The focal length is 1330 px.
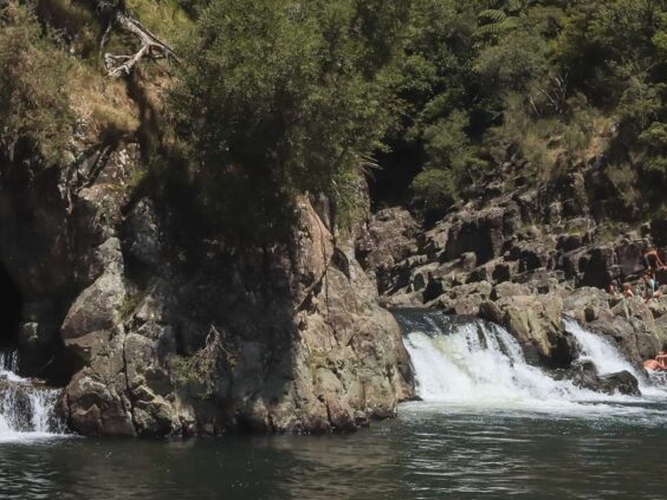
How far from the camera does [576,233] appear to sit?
209ft

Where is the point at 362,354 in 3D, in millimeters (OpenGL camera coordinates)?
(748, -2673, -34327)

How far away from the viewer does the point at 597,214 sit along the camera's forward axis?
6465 cm

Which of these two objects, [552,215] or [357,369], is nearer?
[357,369]

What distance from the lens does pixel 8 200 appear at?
32600mm

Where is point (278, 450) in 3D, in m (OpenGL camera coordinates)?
(-1.15, -4.22, -28.16)

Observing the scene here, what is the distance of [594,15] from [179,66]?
43849mm

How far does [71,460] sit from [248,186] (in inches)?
333

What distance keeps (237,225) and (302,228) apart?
2313mm

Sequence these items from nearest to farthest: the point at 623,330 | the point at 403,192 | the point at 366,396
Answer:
the point at 366,396
the point at 623,330
the point at 403,192

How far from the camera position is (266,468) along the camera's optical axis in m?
25.8

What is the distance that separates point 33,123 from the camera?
3145 centimetres

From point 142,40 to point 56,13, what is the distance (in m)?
2.36

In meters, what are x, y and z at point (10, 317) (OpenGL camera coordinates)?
(-9.31, -1.94, -38.77)

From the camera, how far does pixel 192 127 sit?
3170cm

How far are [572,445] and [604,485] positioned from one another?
5.65 m

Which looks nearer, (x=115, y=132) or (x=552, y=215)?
(x=115, y=132)

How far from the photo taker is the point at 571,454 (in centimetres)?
2882

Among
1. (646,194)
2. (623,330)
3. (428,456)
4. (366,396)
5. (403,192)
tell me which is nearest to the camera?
(428,456)

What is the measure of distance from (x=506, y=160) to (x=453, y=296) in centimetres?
1475

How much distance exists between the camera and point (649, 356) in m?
48.4

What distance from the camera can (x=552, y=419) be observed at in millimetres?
35834

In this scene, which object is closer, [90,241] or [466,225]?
[90,241]
